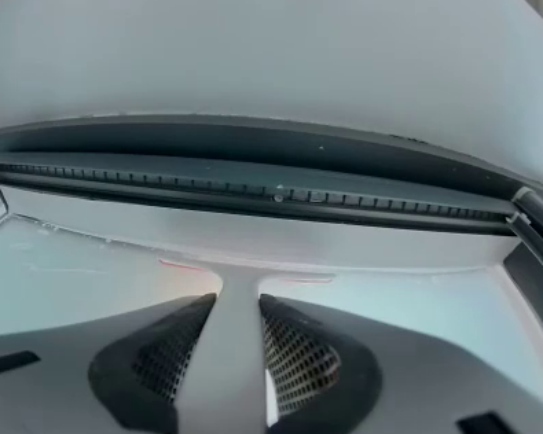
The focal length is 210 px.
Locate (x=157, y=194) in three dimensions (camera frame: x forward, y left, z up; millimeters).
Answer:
(162, 99, 18)

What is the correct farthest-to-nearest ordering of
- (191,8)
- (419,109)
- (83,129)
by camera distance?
(419,109), (83,129), (191,8)

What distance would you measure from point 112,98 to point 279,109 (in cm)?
20.5

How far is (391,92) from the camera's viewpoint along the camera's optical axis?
0.193 meters

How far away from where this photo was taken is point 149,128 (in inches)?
6.75

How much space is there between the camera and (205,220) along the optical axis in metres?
0.173

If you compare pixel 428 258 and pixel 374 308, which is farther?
pixel 428 258

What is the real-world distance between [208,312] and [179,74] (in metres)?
0.224

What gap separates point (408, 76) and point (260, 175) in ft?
0.660

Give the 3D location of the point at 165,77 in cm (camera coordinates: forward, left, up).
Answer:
(17.5, 11.2, 15.1)

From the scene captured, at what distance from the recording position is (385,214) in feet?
0.584

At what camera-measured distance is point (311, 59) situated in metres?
0.174

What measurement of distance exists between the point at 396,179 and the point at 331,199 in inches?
3.35

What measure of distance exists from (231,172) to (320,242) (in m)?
0.101

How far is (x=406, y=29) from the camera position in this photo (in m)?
0.149

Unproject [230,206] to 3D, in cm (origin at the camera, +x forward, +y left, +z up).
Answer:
(17.0, 3.4, 0.8)

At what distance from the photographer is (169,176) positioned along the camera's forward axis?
0.511 ft

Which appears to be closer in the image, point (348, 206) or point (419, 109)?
point (348, 206)

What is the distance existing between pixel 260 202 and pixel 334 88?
0.480 feet

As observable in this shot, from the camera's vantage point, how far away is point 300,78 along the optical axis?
18.6 centimetres

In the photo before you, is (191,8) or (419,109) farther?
(419,109)

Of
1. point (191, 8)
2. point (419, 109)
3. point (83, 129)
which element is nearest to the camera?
point (191, 8)

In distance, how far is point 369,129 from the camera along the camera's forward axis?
0.219m
